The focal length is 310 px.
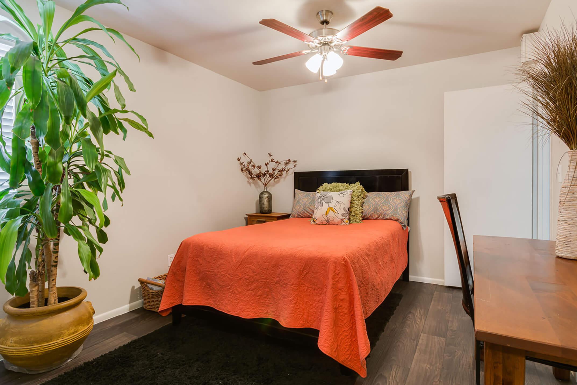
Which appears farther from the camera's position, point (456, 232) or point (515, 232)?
point (515, 232)

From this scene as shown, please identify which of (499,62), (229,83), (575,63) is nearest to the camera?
(575,63)

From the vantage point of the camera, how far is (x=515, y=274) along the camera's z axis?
3.66 feet

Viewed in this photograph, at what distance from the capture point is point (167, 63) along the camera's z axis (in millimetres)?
3251

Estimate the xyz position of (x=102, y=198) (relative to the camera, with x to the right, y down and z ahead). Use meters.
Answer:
(-1.58, 0.05, 2.72)

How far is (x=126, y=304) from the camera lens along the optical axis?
9.52 ft

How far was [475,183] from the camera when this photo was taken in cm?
304

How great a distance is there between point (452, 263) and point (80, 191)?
3304 mm

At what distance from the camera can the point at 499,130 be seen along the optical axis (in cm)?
291

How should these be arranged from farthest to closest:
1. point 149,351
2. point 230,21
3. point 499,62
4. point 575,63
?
point 499,62 → point 230,21 → point 149,351 → point 575,63

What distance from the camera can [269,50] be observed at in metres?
3.20

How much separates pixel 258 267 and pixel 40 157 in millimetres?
1452

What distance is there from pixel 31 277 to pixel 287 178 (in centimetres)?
308

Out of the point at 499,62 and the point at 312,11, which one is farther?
the point at 499,62

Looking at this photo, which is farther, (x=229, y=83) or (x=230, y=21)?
(x=229, y=83)

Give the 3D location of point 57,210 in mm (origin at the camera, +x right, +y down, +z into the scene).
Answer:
(-1433, 111, 2000)

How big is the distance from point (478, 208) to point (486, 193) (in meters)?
0.17

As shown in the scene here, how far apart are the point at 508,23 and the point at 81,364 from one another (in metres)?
4.12

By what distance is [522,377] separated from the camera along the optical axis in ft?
2.30

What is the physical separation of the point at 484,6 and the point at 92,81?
295cm

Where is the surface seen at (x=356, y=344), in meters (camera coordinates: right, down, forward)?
(0.38, 0.84, 1.72)

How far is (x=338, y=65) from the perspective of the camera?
8.31 feet

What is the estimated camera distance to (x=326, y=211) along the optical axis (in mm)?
3269
